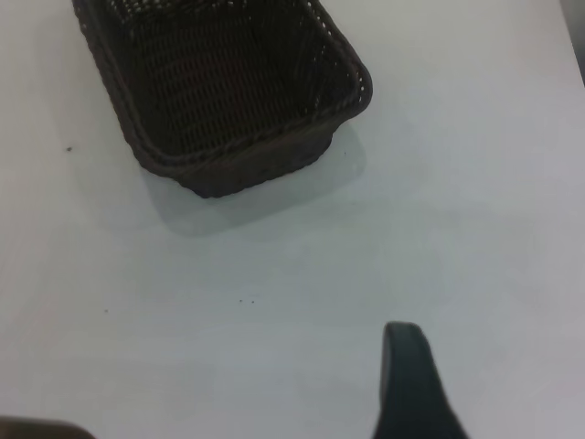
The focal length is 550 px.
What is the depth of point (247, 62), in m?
0.580
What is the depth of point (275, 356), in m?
0.433
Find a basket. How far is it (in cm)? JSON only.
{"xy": [229, 92], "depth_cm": 55.7}
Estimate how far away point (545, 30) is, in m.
0.627
